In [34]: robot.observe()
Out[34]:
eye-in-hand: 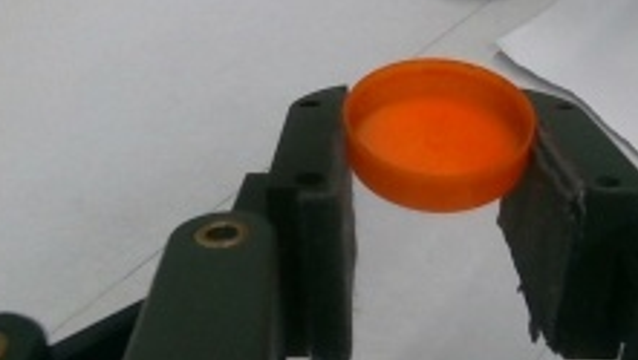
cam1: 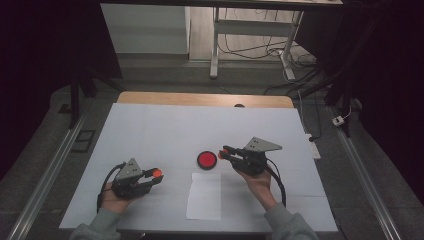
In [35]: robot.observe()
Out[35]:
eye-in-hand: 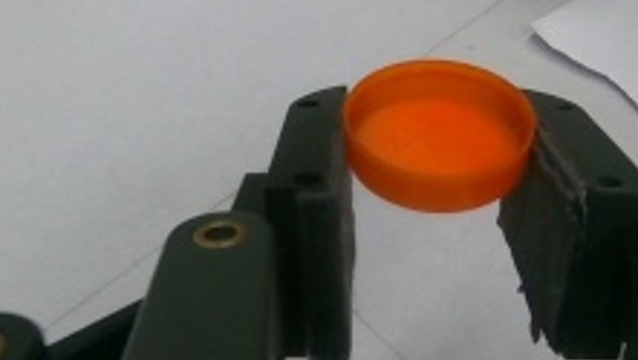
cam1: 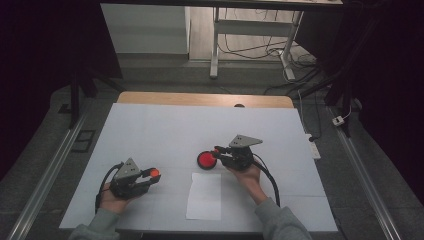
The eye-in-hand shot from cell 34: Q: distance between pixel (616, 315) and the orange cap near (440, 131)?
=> 3.5 centimeters
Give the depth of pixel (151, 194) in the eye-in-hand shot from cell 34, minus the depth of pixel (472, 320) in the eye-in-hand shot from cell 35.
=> 3.2 centimeters
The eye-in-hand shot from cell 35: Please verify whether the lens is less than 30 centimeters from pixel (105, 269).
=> yes
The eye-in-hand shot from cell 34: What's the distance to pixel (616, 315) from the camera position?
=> 8.1 centimeters
